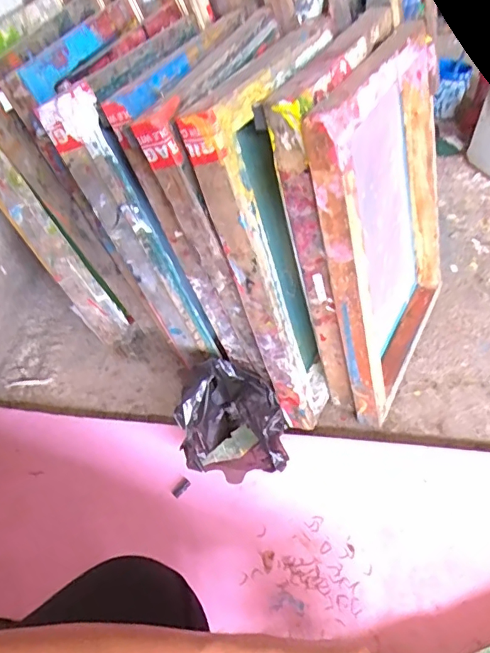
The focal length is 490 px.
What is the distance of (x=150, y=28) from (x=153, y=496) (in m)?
0.629

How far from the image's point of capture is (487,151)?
1.181 metres

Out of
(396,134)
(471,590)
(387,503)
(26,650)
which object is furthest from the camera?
(396,134)

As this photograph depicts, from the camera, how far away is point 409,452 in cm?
69.3

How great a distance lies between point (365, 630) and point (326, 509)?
14.0cm

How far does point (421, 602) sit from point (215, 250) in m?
0.473

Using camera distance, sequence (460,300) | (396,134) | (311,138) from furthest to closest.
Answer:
1. (460,300)
2. (396,134)
3. (311,138)

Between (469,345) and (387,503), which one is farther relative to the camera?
(469,345)

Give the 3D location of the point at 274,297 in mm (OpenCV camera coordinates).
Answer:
(35, -34, 591)

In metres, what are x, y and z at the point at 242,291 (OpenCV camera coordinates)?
(-0.003, -0.042, 0.594)

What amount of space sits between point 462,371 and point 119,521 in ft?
1.903

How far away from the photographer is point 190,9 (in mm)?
720

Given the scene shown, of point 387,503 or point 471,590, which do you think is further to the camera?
point 387,503

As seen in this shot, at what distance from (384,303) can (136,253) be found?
1.292 feet

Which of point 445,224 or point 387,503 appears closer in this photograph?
point 387,503

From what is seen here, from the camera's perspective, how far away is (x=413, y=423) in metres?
0.750

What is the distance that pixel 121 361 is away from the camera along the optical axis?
2.626ft

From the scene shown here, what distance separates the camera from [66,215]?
2.183 feet

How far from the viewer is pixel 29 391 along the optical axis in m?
0.764

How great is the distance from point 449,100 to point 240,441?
1167mm

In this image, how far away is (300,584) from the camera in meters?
0.577

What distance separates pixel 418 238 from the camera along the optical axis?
84.4 cm

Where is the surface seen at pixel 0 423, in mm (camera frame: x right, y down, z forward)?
(-351, 139, 700)
